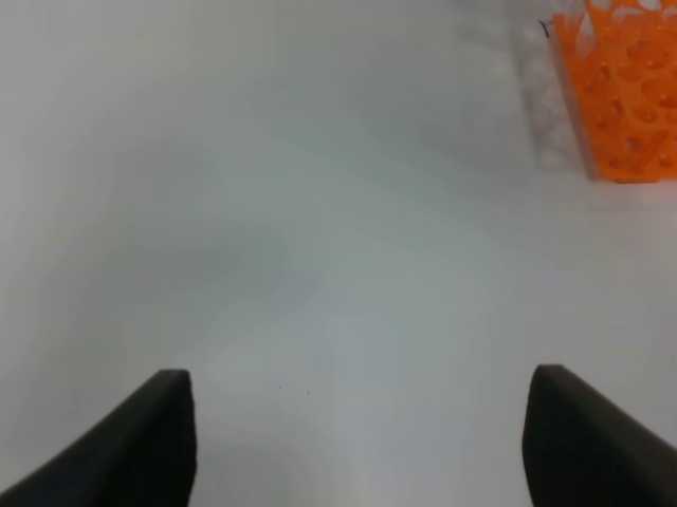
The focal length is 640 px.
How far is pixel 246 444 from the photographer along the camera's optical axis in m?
0.347

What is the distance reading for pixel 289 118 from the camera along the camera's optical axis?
0.467 m

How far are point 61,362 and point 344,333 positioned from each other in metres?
0.161

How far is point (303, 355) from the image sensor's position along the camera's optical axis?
1.226 ft

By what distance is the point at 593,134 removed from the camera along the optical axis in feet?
1.478

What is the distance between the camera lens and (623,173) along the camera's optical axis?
1.437ft

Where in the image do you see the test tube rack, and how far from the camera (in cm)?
(624, 107), 41.4 cm

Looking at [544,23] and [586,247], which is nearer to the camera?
[586,247]

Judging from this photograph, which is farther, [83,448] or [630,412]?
[630,412]

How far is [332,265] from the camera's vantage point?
405 millimetres

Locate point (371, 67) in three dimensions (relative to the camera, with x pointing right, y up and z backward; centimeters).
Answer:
(2.1, 14.7, -49.6)

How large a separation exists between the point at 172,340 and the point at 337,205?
13.8cm

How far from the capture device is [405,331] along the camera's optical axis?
384 millimetres

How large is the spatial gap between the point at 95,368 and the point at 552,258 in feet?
0.937

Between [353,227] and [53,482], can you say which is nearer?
[53,482]

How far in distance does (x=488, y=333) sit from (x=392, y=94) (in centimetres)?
20.0

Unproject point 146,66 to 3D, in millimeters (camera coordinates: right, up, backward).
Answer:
(-149, 145, -488)

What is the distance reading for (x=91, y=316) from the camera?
1.252ft
